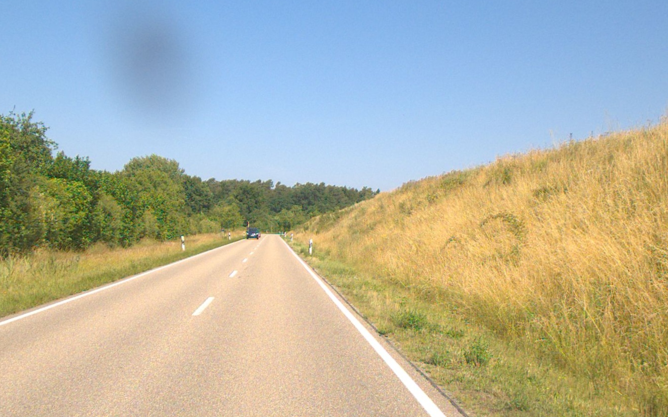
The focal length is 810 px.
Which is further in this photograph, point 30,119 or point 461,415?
point 30,119

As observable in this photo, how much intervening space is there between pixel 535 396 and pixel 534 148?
2860 centimetres

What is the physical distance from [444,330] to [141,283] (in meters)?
12.0

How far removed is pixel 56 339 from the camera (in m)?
10.8

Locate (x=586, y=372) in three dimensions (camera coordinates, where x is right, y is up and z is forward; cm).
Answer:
(276, -172, 901)

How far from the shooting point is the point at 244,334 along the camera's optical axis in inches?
460

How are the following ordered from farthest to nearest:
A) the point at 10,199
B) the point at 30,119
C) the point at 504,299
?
1. the point at 30,119
2. the point at 10,199
3. the point at 504,299

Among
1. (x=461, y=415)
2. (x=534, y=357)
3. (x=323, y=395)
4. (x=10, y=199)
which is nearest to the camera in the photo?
(x=461, y=415)

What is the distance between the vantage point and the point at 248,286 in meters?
22.0

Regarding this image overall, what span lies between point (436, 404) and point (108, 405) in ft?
9.36

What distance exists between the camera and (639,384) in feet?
27.1

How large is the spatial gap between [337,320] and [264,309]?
214cm

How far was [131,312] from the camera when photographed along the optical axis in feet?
47.5

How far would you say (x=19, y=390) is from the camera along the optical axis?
7.38 m

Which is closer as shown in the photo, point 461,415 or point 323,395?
point 461,415

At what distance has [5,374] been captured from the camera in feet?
26.9

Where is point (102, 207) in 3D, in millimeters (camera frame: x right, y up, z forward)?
(-17262, 81, 59899)

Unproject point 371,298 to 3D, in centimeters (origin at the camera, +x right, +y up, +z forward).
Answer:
(80, -184, 1739)

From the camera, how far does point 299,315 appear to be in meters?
14.6

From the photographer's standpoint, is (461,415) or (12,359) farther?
(12,359)

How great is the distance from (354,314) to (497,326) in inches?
113

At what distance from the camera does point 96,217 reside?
188 ft

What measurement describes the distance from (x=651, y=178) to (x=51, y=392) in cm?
1343
